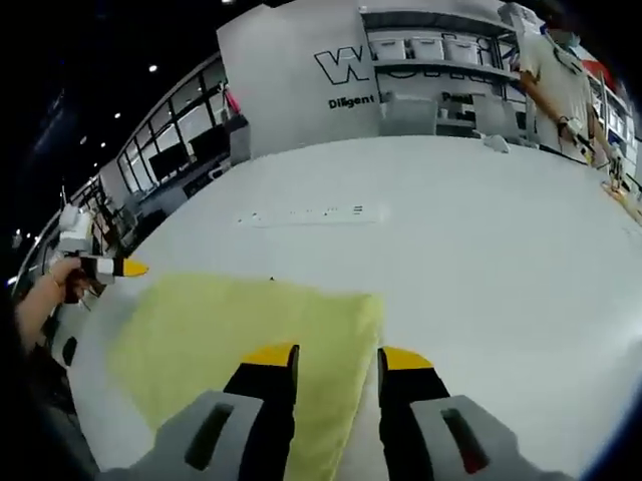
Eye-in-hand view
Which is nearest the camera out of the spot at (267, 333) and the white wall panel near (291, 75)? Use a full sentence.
Between the white wall panel near (291, 75) and the spot at (267, 333), the nearer to the camera turns out to be the spot at (267, 333).
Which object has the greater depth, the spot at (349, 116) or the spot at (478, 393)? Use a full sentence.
Comparing how far the spot at (349, 116) and the spot at (478, 393) are from the camera, the farther is the spot at (349, 116).
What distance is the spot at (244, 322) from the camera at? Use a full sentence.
The estimated depth of the spot at (244, 322) from the camera is 7.6 inches.
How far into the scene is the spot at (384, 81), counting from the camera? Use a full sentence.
Relative to the camera, the spot at (384, 81) sits at a depth of 65.9 inches.
